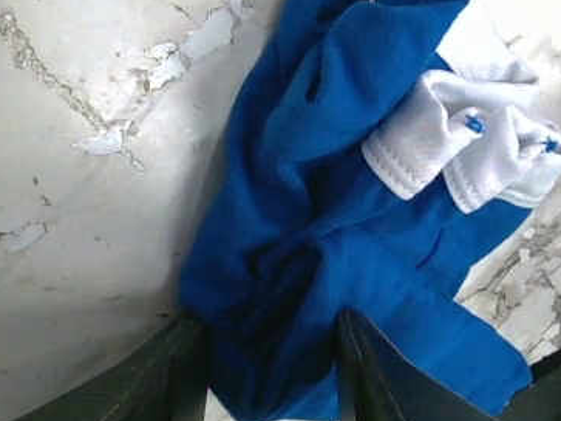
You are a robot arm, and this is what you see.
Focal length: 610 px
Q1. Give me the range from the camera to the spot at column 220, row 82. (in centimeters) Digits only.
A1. 13.1

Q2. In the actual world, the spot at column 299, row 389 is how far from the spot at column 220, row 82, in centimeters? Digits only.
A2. 7.1

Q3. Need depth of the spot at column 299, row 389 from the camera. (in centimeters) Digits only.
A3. 13.9

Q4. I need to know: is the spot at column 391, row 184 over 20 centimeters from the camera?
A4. no

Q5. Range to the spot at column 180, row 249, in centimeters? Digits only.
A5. 14.1

